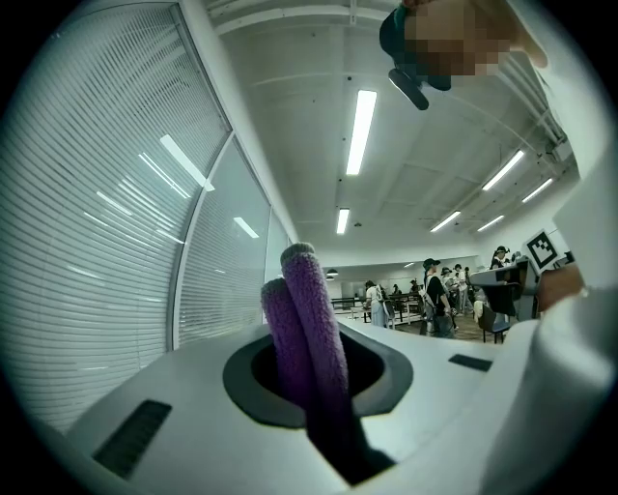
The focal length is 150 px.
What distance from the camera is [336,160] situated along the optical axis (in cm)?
275.2

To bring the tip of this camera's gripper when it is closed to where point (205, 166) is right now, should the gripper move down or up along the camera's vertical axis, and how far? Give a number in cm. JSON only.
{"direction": "up", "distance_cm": 55.6}

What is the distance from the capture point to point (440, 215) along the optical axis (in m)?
4.33

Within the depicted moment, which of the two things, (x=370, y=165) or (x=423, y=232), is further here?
(x=423, y=232)

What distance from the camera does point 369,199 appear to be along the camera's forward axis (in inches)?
158.03

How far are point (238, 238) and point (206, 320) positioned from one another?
688 millimetres

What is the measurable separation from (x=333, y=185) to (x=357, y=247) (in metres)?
2.52

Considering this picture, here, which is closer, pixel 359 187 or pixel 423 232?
pixel 359 187

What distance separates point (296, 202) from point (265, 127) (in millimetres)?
2412

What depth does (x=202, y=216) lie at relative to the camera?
29.63 inches

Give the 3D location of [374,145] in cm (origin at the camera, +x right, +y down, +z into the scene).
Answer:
(121.5, -195.9, 240.6)

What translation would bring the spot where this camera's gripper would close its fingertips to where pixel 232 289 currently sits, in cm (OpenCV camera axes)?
(-63.1, 29.3, 91.7)

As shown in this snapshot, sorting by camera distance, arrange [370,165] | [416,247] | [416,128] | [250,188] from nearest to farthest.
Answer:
[250,188] < [416,128] < [370,165] < [416,247]

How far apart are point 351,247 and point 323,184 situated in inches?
101.95

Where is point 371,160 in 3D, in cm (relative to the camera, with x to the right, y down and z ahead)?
(126.8, -183.4, 274.7)

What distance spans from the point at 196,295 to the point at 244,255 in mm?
628

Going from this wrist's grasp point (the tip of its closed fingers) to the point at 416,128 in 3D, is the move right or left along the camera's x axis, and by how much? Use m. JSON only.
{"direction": "right", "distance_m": 1.925}

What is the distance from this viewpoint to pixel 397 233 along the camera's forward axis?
507.6 cm

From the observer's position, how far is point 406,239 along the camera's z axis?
4.99 metres

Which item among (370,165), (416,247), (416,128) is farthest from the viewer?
(416,247)

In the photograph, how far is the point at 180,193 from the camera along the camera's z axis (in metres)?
0.58

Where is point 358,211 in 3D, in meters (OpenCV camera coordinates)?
(1.507, -1.103, 4.538)

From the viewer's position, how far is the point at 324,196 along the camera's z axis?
3863 millimetres

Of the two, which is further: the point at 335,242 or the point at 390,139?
the point at 335,242

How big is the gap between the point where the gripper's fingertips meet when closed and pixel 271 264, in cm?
194.2

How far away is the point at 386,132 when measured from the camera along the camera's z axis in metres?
2.12

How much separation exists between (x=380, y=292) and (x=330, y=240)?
2.66 m
